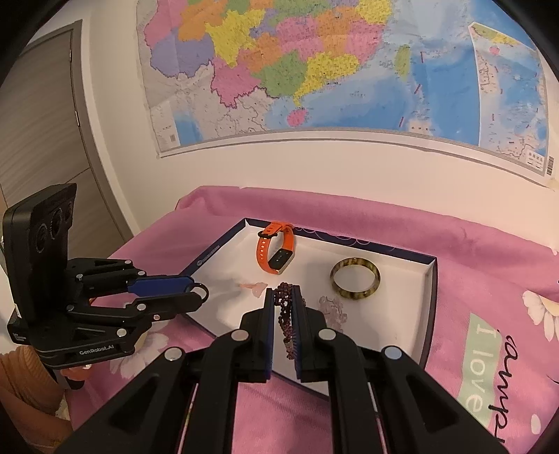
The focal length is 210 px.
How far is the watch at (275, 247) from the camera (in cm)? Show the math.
Actual size ~ 6.6 cm
Edge pixels: (272, 274), (278, 222)
Size in pixels = sqrt((278 - 272)**2 + (274 - 222)**2) = 52 px
Distance = focal length * actual size / size in pixels = 210 * 6.6 / 52 = 26.7 cm
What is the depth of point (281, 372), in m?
0.175
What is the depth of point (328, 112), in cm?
26.9
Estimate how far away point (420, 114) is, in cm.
19.7
